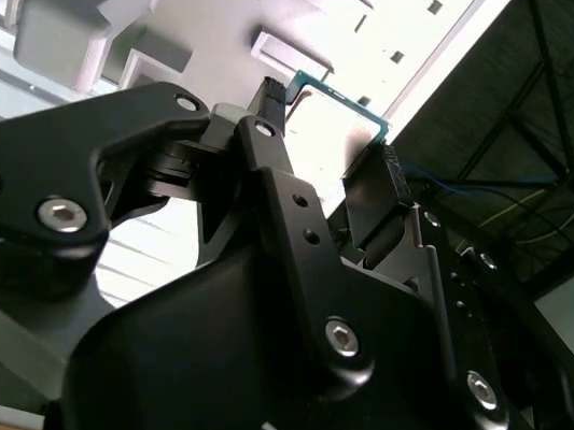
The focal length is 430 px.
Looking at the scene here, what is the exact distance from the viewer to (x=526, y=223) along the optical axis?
1.45 metres

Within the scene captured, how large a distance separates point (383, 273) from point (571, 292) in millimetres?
1317

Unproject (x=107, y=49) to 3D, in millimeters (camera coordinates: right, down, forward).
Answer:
(-71, -65, 167)

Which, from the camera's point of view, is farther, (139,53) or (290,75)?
(290,75)

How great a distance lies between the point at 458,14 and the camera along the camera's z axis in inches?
11.32

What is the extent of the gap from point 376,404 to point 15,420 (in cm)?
115.2

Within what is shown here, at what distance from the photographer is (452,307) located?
0.293ft

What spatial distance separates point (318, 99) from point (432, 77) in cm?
20.8

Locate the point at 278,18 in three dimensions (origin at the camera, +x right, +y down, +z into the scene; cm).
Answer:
(-0.6, -13.0, 28.2)

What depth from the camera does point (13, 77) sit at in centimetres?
31.2

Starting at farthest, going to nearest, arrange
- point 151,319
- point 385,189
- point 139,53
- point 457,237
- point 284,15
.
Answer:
1. point 457,237
2. point 284,15
3. point 139,53
4. point 385,189
5. point 151,319

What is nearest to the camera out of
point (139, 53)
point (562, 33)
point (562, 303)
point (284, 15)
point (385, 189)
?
point (385, 189)

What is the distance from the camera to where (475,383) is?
0.07 m

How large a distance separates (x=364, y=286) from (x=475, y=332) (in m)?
0.02

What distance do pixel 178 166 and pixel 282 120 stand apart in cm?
3.6

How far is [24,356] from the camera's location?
0.06m

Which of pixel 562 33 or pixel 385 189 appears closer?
pixel 385 189

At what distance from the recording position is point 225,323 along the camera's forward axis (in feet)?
0.23

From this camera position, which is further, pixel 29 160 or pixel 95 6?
pixel 95 6

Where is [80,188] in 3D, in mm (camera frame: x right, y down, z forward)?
(-34, -4, 70)

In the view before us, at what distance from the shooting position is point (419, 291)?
99 millimetres

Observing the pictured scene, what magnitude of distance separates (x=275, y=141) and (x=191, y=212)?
0.29m

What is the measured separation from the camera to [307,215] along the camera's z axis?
8.9cm
